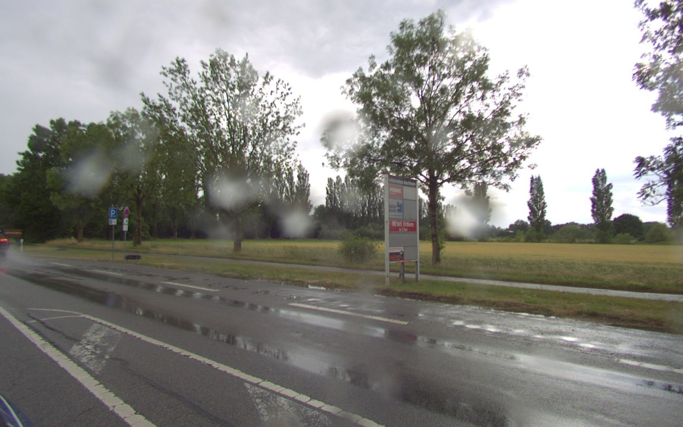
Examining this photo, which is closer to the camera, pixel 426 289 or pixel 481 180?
pixel 426 289

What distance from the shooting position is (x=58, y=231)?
51.3 meters

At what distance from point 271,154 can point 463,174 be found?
530 inches

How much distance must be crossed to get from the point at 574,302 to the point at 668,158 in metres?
8.05

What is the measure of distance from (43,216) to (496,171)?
5468cm

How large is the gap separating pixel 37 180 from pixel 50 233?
12.1 m

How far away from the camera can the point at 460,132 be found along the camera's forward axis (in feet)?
53.2

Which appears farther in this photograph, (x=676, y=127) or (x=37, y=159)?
(x=37, y=159)

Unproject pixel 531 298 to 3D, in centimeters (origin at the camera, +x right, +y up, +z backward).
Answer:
(466, -202, -982)

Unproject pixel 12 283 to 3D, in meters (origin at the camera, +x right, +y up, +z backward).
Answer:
(-9.55, -1.96, -11.18)

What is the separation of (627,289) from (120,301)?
76.3 ft

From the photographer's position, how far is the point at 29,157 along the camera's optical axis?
40.4 meters

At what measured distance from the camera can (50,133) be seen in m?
42.8

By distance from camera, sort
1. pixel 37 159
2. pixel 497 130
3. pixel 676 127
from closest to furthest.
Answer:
pixel 676 127 < pixel 497 130 < pixel 37 159

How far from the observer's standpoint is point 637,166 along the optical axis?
13909 mm

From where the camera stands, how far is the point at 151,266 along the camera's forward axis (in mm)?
19394

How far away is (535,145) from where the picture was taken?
652 inches

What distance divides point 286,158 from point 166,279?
20.7 metres

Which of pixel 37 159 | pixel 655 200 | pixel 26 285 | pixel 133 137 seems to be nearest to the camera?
pixel 26 285

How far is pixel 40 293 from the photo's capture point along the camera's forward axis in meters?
9.30

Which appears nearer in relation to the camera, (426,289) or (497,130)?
(426,289)

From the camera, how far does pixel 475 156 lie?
18.5 m

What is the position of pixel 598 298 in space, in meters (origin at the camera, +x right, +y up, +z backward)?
(6.34, -2.04, -9.94)
